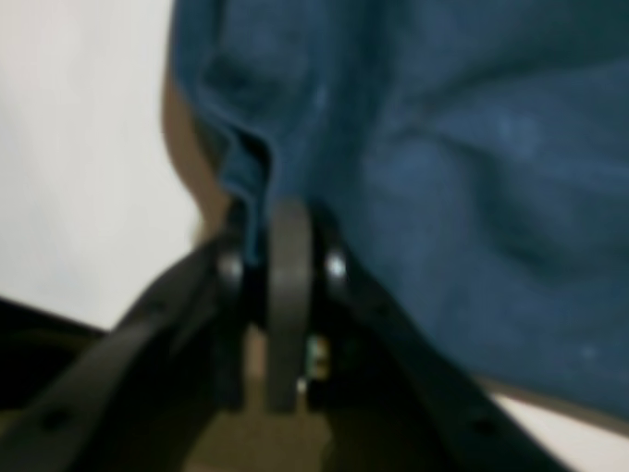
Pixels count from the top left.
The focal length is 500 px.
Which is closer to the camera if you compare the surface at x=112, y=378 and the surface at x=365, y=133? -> The surface at x=112, y=378.
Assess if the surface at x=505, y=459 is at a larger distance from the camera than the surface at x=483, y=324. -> No.
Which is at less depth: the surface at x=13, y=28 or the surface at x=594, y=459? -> The surface at x=13, y=28.
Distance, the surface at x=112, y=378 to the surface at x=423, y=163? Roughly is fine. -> ~97 mm.
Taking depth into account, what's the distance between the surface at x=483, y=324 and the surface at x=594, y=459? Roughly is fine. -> ~54 mm.
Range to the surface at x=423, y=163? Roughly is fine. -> ~136 mm.
